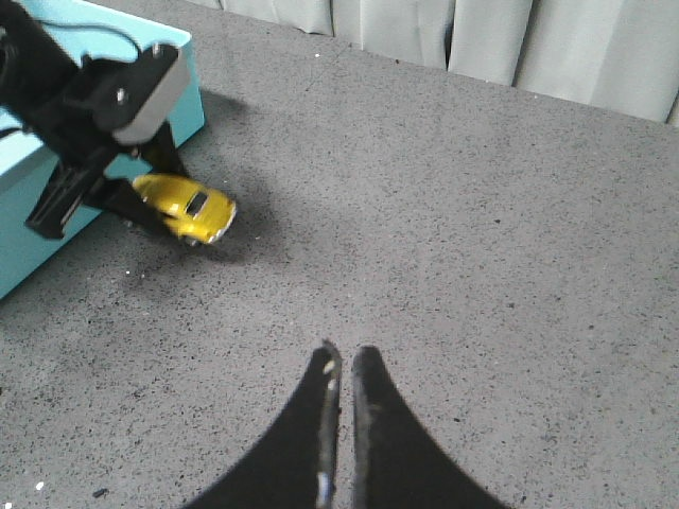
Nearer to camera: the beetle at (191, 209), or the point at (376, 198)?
That would be the beetle at (191, 209).
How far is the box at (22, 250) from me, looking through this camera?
Close to 17.1 inches.
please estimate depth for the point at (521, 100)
Approximately 23.3 inches.
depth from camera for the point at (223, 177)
Somewhere near 20.9 inches.
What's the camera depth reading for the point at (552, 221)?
Estimated at 18.7 inches.
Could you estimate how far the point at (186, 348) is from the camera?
Maybe 16.0 inches.
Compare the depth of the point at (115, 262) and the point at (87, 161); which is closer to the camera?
The point at (87, 161), by the look of it.
